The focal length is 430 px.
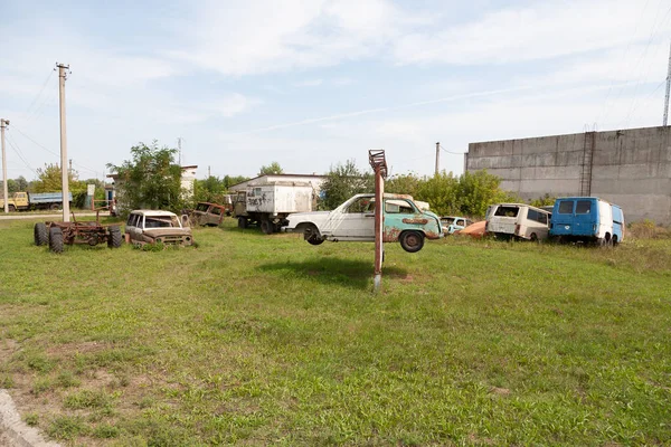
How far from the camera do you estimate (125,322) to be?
6629 millimetres

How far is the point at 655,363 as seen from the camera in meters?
5.24

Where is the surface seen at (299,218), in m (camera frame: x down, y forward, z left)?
(-0.13, 10.97, 0.93)

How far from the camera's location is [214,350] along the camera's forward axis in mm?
5609

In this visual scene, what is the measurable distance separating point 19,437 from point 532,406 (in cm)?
456

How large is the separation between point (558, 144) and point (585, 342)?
2952 centimetres

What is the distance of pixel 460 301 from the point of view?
8.32 meters

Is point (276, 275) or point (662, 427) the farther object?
point (276, 275)

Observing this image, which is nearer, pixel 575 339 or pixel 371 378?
pixel 371 378

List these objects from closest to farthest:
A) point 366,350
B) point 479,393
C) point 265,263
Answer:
1. point 479,393
2. point 366,350
3. point 265,263

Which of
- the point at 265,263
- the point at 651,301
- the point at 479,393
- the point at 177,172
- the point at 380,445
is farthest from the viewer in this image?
the point at 177,172

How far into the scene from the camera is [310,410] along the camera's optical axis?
402cm

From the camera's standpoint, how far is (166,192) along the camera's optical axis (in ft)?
88.2

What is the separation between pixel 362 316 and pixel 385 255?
20.7 feet

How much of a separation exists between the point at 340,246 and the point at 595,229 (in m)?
9.39

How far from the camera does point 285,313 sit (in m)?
7.34

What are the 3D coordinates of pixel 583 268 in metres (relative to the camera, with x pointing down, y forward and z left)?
(1.28, 12.15, -6.99)

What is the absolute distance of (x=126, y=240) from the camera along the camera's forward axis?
15.8m

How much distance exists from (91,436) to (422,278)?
7.98 m

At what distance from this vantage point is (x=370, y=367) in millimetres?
5074

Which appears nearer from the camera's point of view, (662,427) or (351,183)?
(662,427)

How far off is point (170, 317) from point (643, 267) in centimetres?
1273

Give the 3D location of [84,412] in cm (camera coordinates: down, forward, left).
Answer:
(175, 398, 232)
